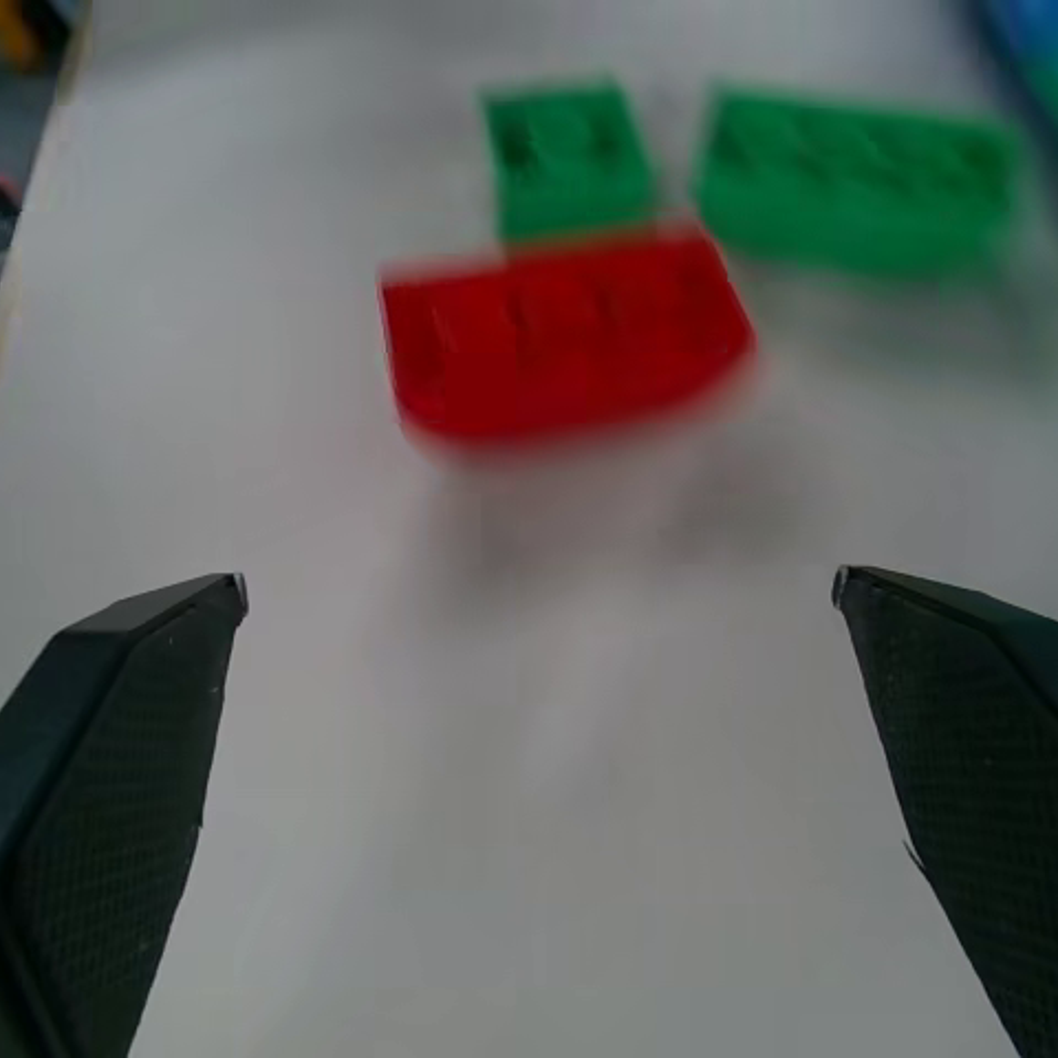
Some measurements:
estimated depth of the green block @ x=571, y=164 (cm)	18
the green block @ x=571, y=164 - width (cm)	3
